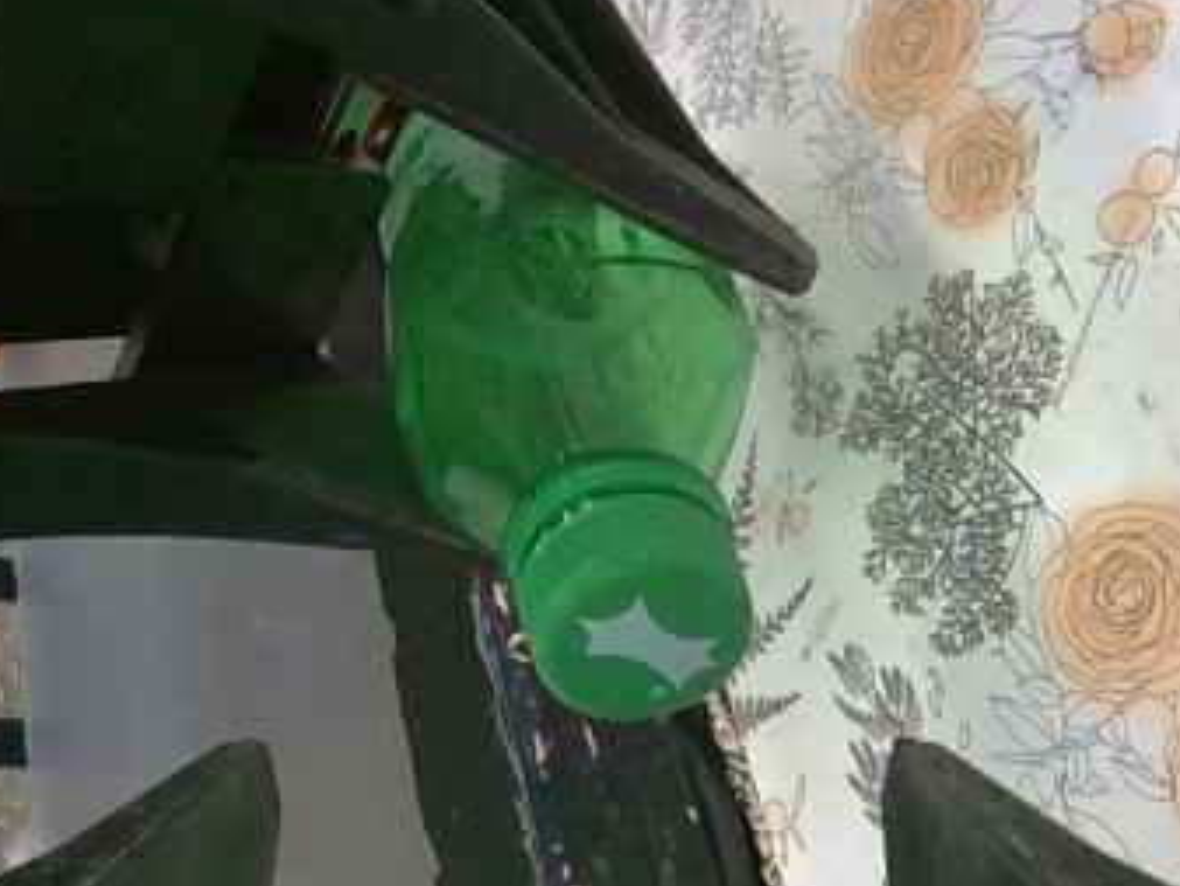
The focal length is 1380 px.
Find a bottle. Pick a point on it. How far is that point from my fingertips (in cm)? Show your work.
Where the fingertips would meet: pixel (580, 770), depth ≈ 14.9 cm
Bottle: pixel (572, 358), depth ≈ 20.0 cm
Forward = object depth - fingertip depth = 20.0 - 14.9 = 5.1 cm
Right of the fingertips ≈ -0.2 cm
Down from the fingertips ≈ -5.3 cm
Straight-line distance = sqrt(forward^2 + right^2 + down^2) = sqrt(5.1^2 + (-0.2)^2 + (-5.3)^2) = 7.4 cm
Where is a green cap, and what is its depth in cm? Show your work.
Pixel: (618, 558)
Edge pixels: (595, 459), (663, 717)
Apparent size = sqrt((663 - 595)^2 + (717 - 459)^2) = 267 px
True size ≈ 3.5 cm
Distance from the camera = focal length * true size / apparent size = 1380 * 3.5 / 267 = 18.1 cm
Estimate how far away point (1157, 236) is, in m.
0.271
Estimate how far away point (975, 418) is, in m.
0.301
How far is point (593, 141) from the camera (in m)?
0.200
